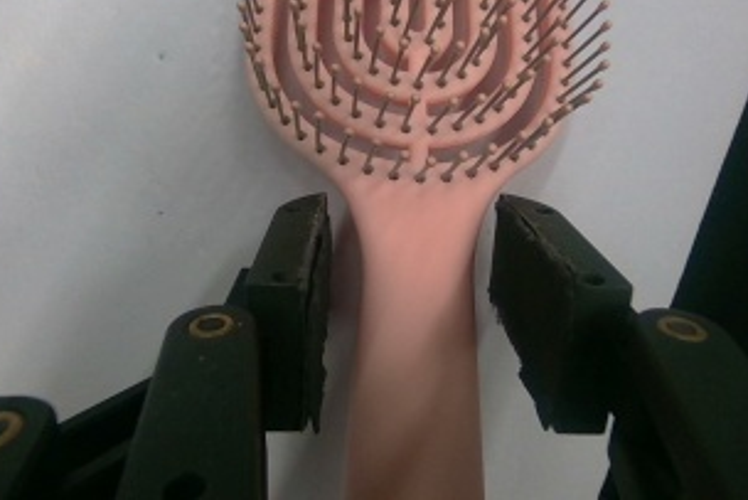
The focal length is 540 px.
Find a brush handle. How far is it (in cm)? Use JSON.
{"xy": [414, 439], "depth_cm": 8.4}
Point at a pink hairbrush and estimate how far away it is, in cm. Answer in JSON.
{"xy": [421, 25], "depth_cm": 9.4}
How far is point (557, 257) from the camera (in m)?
0.08
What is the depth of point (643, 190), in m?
0.13
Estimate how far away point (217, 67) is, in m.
0.13
